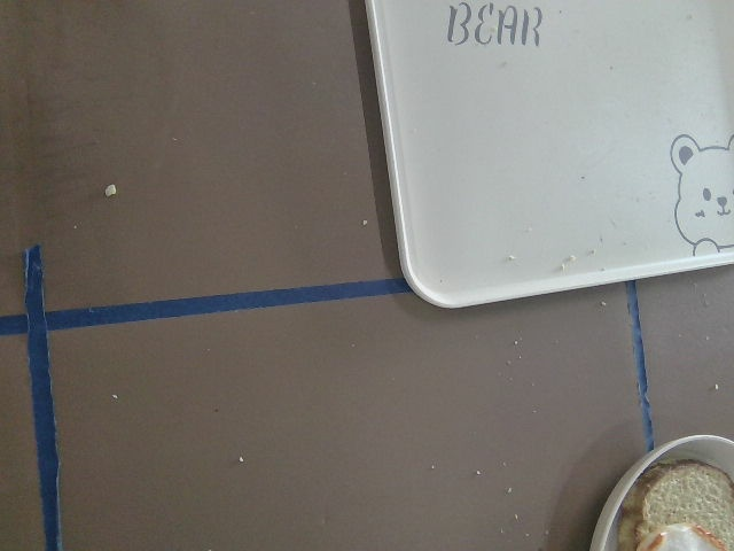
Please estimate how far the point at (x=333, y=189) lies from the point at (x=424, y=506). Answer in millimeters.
approx. 207 mm

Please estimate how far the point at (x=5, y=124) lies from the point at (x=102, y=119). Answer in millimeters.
approx. 46 mm

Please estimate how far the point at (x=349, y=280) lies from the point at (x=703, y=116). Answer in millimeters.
approx. 347 mm

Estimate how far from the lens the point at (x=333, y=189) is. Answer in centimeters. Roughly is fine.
approx. 33 cm

